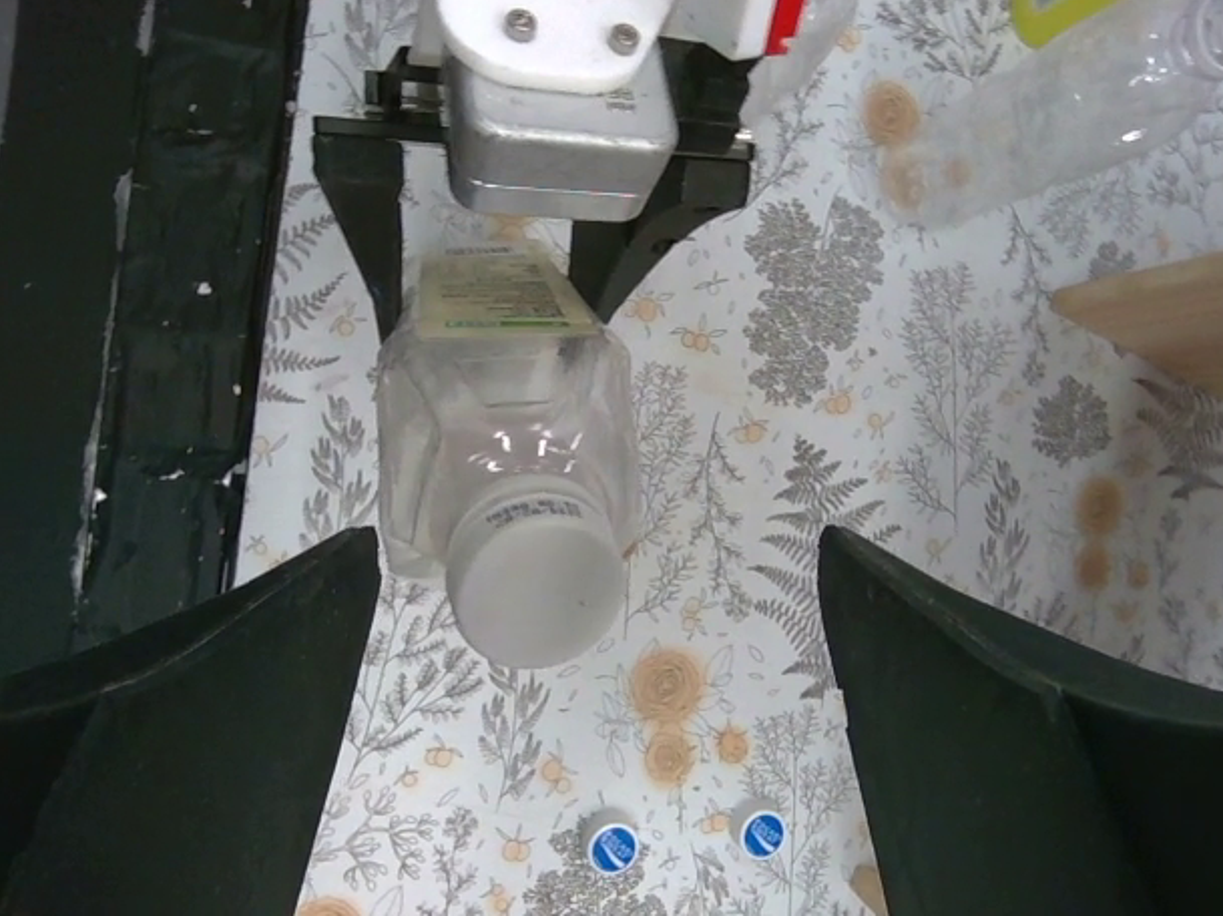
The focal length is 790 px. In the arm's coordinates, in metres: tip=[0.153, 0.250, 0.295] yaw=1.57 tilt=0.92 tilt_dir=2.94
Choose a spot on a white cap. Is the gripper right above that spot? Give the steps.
White cap: pixel (533, 555)
Where the gripper would land: (571, 533)
Gap right in the picture ~ -0.008 m
Gap up in the picture ~ -0.005 m
Picture right, in the arm's axes = (cos(yaw), sin(yaw)) = (cos(1.57), sin(1.57)) = (0.001, 1.000)
Picture up, in the arm's axes = (-sin(yaw), cos(yaw)) = (-1.000, 0.001)
Move = gap right * picture right + gap up * picture up = -0.008 * (0.001, 1.000) + (-0.005) * (-1.000, 0.001) = (0.005, -0.008) m
Goal = tip + move = (0.153, 0.250) + (0.005, -0.008) = (0.158, 0.242) m
Length of the move = sqrt(0.005**2 + (-0.008)**2) = 0.009 m
Lined up (within 0.02 m)? 0.009 < 0.02, so yes
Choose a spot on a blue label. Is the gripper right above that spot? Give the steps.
Blue label: pixel (766, 834)
Where the gripper would land: (571, 533)
Gap right in the picture ~ 0.165 m
Gap up in the picture ~ -0.198 m
Picture right, in the arm's axes = (cos(yaw), sin(yaw)) = (cos(1.57), sin(1.57)) = (0.001, 1.000)
Picture up, in the arm's axes = (-sin(yaw), cos(yaw)) = (-1.000, 0.001)
Move = gap right * picture right + gap up * picture up = 0.165 * (0.001, 1.000) + (-0.198) * (-1.000, 0.001) = (0.198, 0.165) m
Goal = tip + move = (0.153, 0.250) + (0.198, 0.165) = (0.351, 0.415) m
Length of the move = sqrt(0.198**2 + 0.165**2) = 0.258 m
Lined up (within 0.02 m)? 0.258 >= 0.02, so no
